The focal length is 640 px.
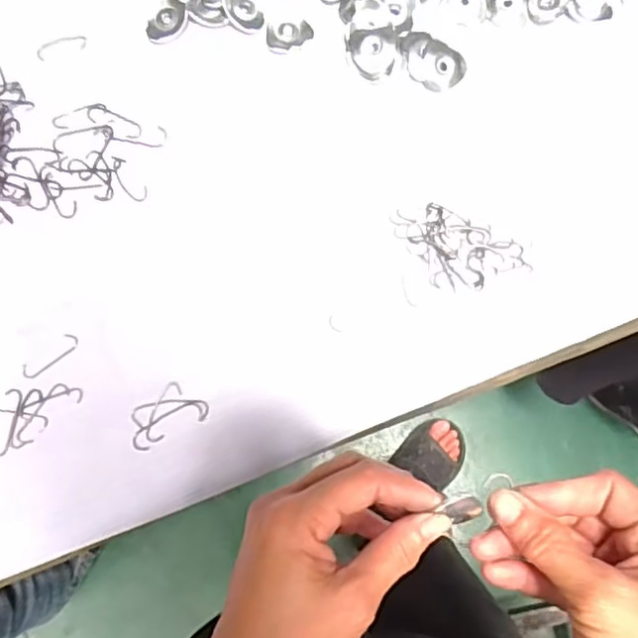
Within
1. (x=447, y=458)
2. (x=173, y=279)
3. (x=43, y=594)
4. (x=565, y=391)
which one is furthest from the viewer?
(x=447, y=458)

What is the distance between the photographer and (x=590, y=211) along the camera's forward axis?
1.525 feet

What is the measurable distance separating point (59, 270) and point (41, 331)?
0.044 m

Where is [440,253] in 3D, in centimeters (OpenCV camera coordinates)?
(8.5, -4.6, 44.7)

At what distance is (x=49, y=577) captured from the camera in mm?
932

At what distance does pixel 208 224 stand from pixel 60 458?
18.6cm

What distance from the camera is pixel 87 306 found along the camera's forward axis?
17.32 inches

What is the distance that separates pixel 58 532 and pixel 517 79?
0.458 m

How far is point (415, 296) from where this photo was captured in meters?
0.445

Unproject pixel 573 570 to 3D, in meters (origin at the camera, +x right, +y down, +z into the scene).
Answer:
(0.099, 0.098, 0.248)

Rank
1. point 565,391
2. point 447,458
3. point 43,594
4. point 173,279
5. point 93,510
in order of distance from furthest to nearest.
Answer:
point 447,458 > point 565,391 > point 43,594 > point 173,279 > point 93,510

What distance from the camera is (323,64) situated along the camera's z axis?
48.1 cm

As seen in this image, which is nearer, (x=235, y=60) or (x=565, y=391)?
(x=235, y=60)

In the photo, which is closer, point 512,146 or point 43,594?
point 512,146

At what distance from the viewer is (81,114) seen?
0.472 metres

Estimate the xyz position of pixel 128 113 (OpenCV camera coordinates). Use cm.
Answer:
(-14.1, -15.2, 47.2)

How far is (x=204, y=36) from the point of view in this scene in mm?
485

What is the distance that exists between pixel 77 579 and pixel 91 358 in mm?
785

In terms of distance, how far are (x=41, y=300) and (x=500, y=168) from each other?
343 mm

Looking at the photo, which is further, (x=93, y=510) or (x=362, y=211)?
(x=362, y=211)

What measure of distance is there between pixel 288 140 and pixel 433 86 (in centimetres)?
11.8

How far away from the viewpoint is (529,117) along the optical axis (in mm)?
485

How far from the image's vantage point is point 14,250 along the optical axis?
0.448m
